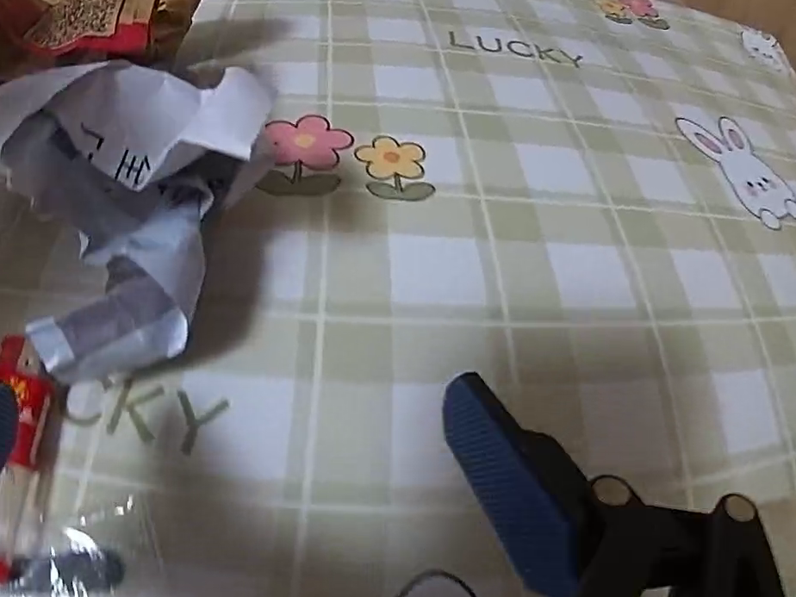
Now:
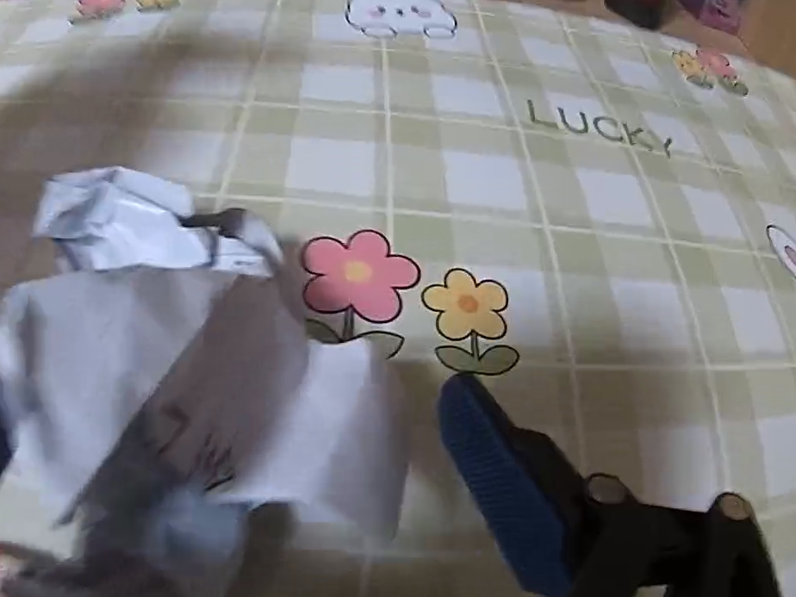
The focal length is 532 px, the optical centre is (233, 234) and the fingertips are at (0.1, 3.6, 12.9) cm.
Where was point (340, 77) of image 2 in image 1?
[292, 22]
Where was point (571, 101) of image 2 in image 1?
[489, 31]
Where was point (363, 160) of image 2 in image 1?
[308, 73]
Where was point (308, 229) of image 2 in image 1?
[266, 118]
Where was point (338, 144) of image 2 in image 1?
[289, 64]
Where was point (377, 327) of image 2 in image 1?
[319, 172]
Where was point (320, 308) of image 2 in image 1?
[277, 162]
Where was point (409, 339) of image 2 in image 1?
[345, 179]
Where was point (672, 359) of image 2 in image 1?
[575, 198]
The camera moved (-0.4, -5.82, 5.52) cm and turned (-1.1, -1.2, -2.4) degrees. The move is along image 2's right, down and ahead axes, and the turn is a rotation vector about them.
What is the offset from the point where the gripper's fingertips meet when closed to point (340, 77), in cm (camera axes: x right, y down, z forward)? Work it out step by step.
In image 1: (292, 22)
Lens distortion: too large to triangulate
Depth by eye ≈ 25.6 cm
Right of the camera ≈ 5.4 cm
Down from the camera ≈ -7.9 cm
From the fingertips = (right, down, depth) - fingertips = (5.4, -7.9, 25.6) - (0.1, 3.6, 12.9) = (5.3, -11.5, 12.7) cm
If I closed now, would that point be between the fingertips? no
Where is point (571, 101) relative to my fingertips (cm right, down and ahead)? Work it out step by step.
In image 1: (489, 31)
Lens distortion: too large to triangulate
Depth by eye ≈ 23.5 cm
Right of the camera ≈ 18.0 cm
Down from the camera ≈ -7.1 cm
From the fingertips = (right, down, depth) - fingertips = (18.0, -7.1, 23.5) - (0.1, 3.6, 12.9) = (17.9, -10.7, 10.6) cm
If I closed now, would that point be between the fingertips? no
